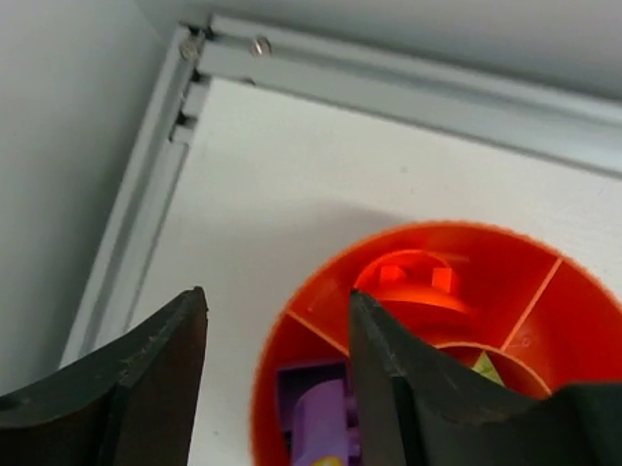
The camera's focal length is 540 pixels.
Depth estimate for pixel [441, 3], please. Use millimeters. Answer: Depth: 288 millimeters.
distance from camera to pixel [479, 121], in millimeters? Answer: Roughly 317 millimeters from the viewpoint.
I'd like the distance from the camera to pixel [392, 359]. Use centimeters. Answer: About 9.3 centimeters.
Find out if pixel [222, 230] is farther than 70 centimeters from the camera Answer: No
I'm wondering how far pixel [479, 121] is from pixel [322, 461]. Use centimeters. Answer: Estimated: 21.9 centimeters.
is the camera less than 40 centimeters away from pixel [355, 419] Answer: Yes
